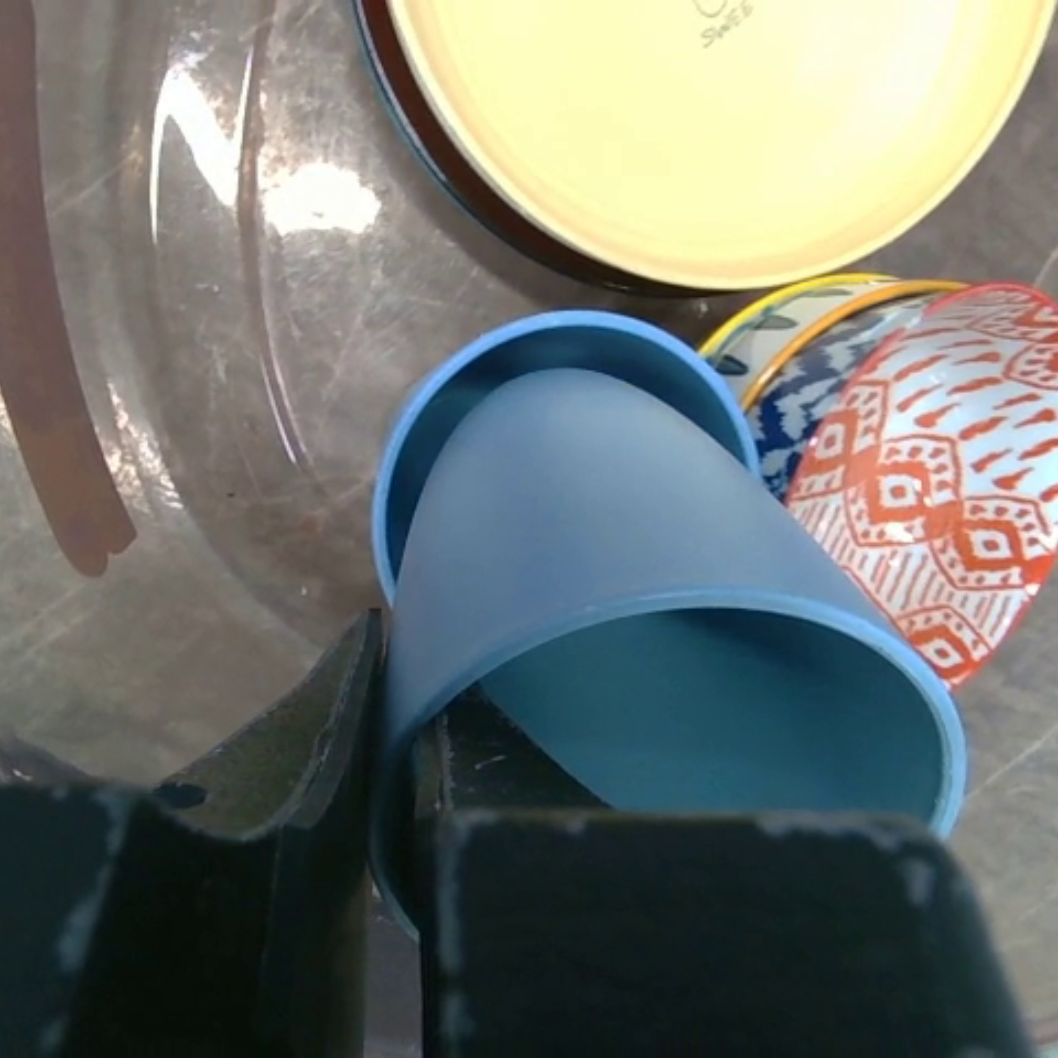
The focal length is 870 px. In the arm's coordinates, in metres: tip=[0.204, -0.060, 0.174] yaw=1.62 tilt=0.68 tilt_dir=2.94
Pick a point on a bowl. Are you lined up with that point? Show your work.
Bowl: at (726, 144)
Going straight down, the gripper lands at: (337, 482)
Error right in the picture ≈ 0.116 m
Error up in the picture ≈ 0.109 m
Picture right, in the arm's axes = (cos(yaw), sin(yaw)) = (cos(1.62), sin(1.62)) = (-0.049, 0.999)
Picture up, in the arm's axes = (-sin(yaw), cos(yaw)) = (-0.999, -0.049)
Move = error right · picture right + error up · picture up = 0.116 · (-0.049, 0.999) + 0.109 · (-0.999, -0.049) = (-0.115, 0.111) m
New position = tip + move = (0.204, -0.060) + (-0.115, 0.111) = (0.089, 0.051) m
Length of the move = √((-0.115)² + 0.111²) = 0.160 m
Lined up (within 0.02 m)? 0.160 ≥ 0.02, so no
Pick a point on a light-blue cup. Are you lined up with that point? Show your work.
Light-blue cup: at (605, 571)
Going straight down, the gripper lands at: (337, 482)
Error right in the picture ≈ 0.017 m
Error up in the picture ≈ 0.023 m (as if seen from straight overhead; perspective puts the point's pixel below the landing spot)
Picture right, in the arm's axes = (cos(yaw), sin(yaw)) = (cos(1.62), sin(1.62)) = (-0.049, 0.999)
Picture up, in the arm's axes = (-sin(yaw), cos(yaw)) = (-0.999, -0.049)
Move = error right · picture right + error up · picture up = 0.017 · (-0.049, 0.999) + 0.023 · (-0.999, -0.049) = (-0.024, 0.016) m
New position = tip + move = (0.204, -0.060) + (-0.024, 0.016) = (0.180, -0.044) m
Length of the move = √((-0.024)² + 0.016²) = 0.029 m
Lined up (within 0.02 m)? 0.029 ≥ 0.02, so no
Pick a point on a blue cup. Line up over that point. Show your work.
Blue cup: at (605, 342)
Going straight down, the gripper lands at: (337, 482)
Error right in the picture ≈ 0.050 m
Error up in the picture ≈ 0.050 m
Picture right, in the arm's axes = (cos(yaw), sin(yaw)) = (cos(1.62), sin(1.62)) = (-0.049, 0.999)
Picture up, in the arm's axes = (-sin(yaw), cos(yaw)) = (-0.999, -0.049)
Move = error right · picture right + error up · picture up = 0.050 · (-0.049, 0.999) + 0.050 · (-0.999, -0.049) = (-0.052, 0.048) m
New position = tip + move = (0.204, -0.060) + (-0.052, 0.048) = (0.152, -0.012) m
Length of the move = √((-0.052)² + 0.048²) = 0.071 m
Lined up already (within 0.02 m)? 0.071 ≥ 0.02, so no
